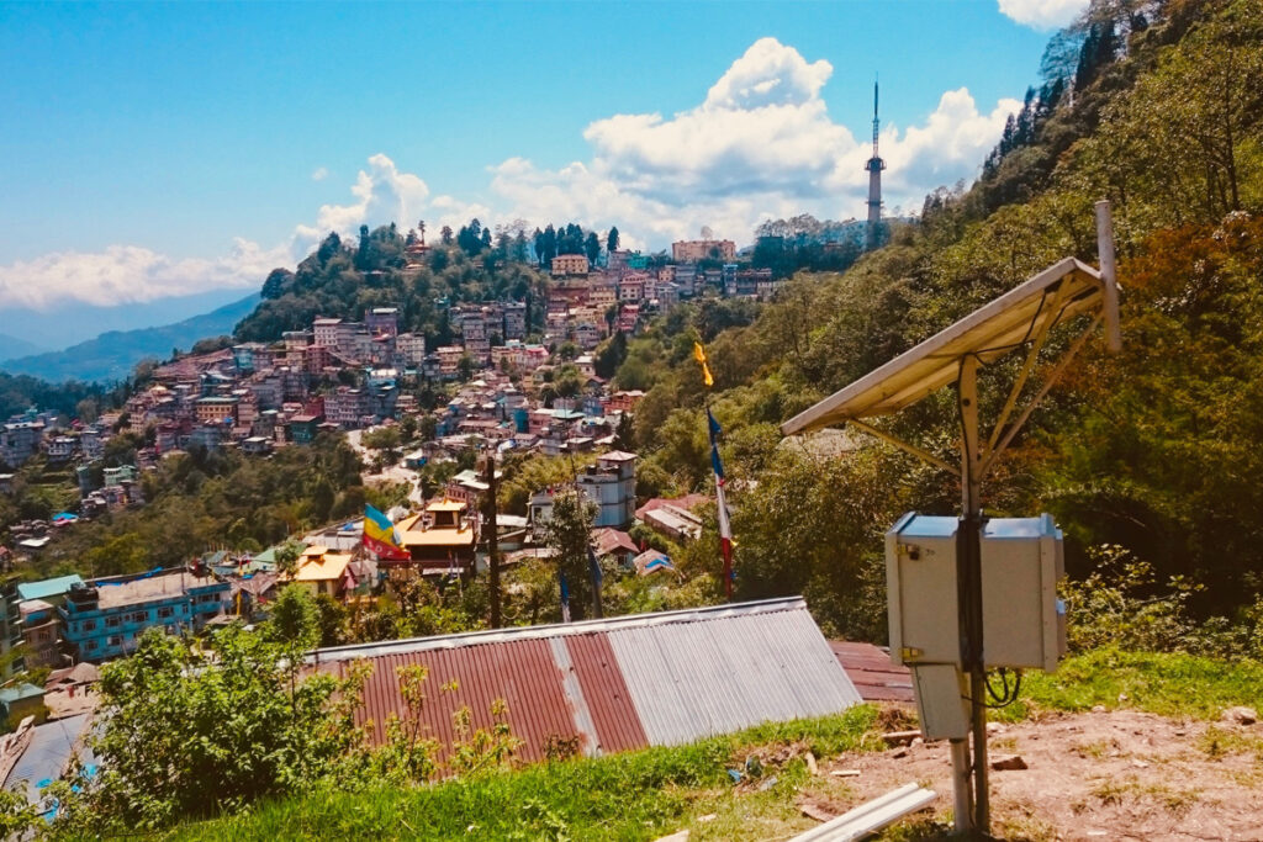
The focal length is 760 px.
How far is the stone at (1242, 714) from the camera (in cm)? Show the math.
Edge pixels: (1222, 712), (1259, 718)
Physical size ≈ 22.4 cm
Apparent size = sqrt((1259 - 1222)^2 + (718 - 712)^2) = 37 px
Depth = focal length * physical size / apparent size = 760 * 22.4 / 37 = 460.1 cm
